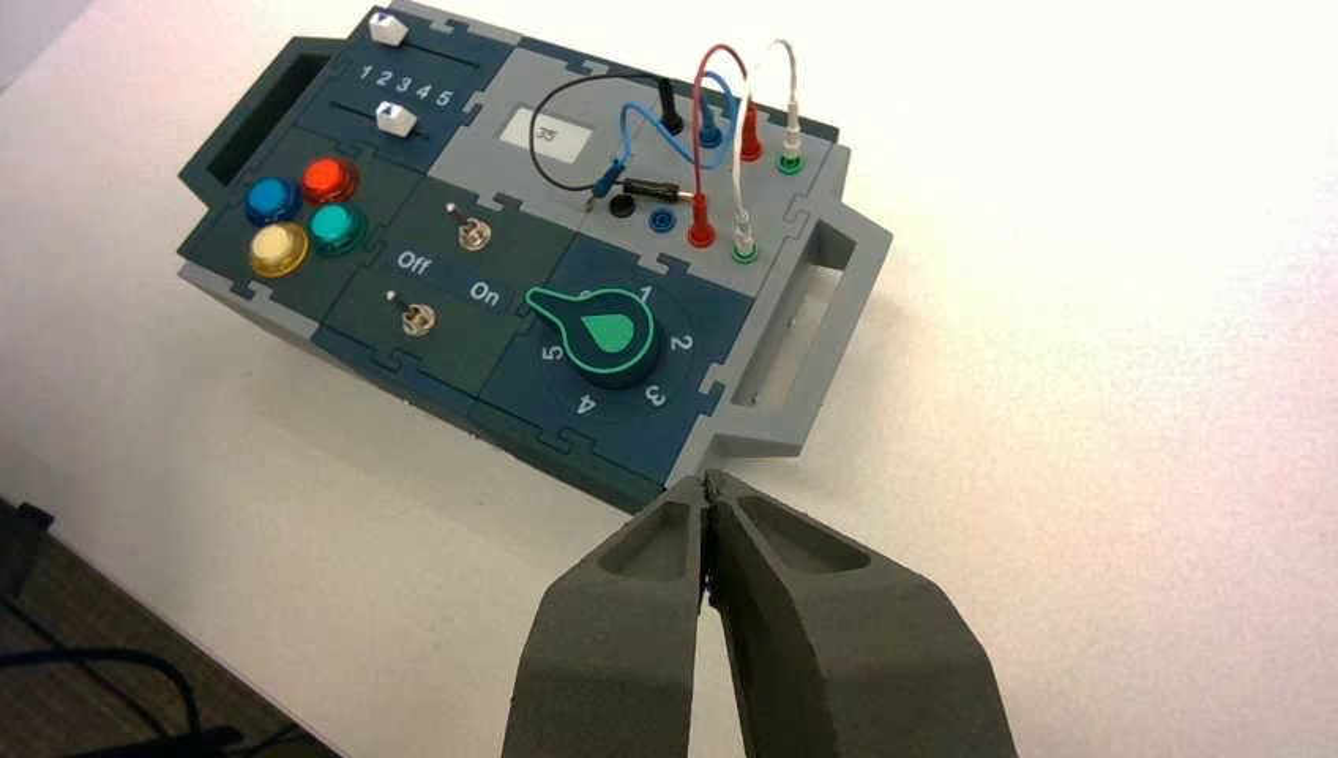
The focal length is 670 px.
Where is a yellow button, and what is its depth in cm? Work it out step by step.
Location: (281, 243)
Endpoints: (250, 250), (306, 250)
Apparent size = 306 - 250 = 56 px
Real size: about 3.0 cm
Depth = focal length * real size / apparent size = 670 * 3.0 / 56 = 35.9 cm
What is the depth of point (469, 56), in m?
0.405
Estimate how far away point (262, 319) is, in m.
0.361
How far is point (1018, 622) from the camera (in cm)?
33.7
